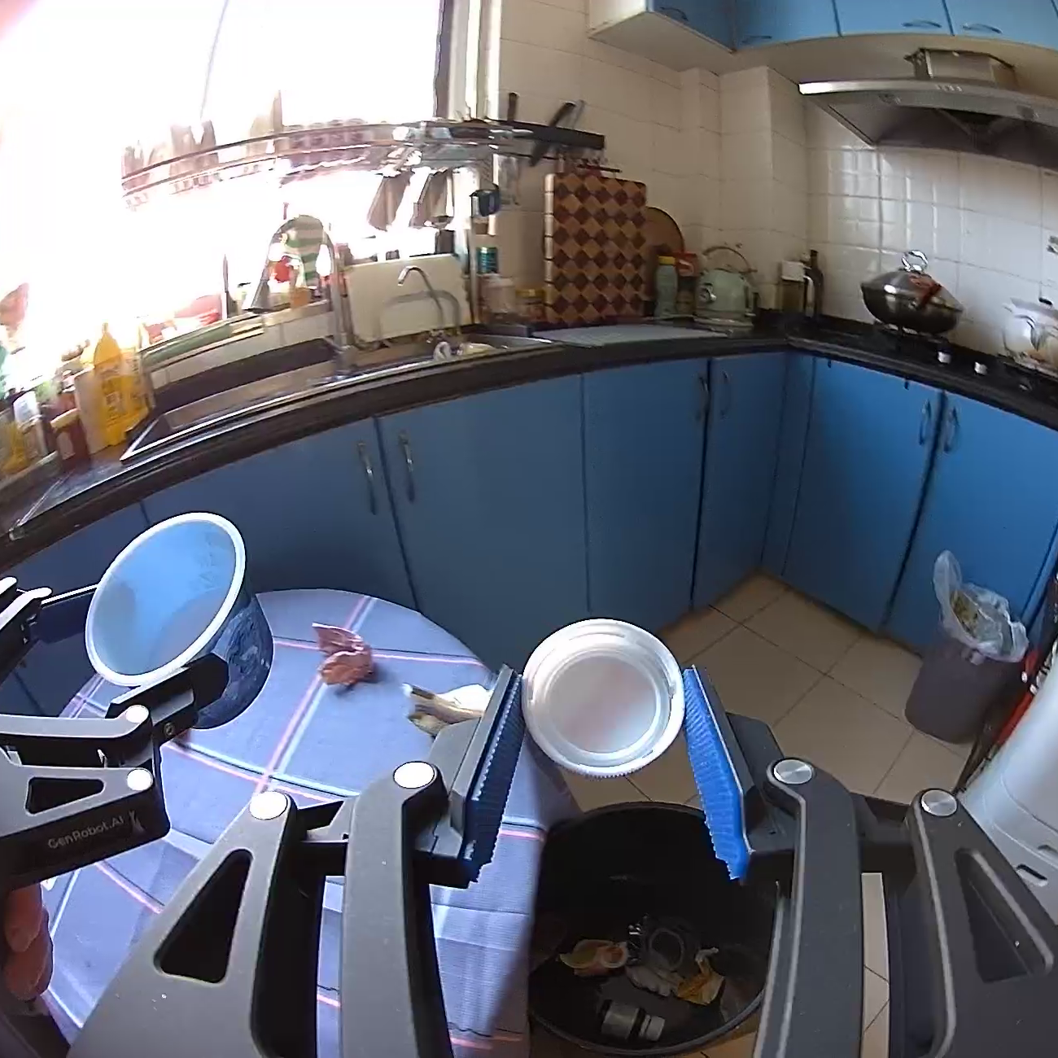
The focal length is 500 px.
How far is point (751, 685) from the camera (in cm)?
119.6
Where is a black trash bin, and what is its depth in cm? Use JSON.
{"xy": [651, 920], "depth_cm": 44.3}
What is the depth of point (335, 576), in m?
0.695
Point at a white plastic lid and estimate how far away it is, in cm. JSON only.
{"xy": [601, 697], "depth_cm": 12.2}
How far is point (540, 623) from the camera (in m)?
1.033
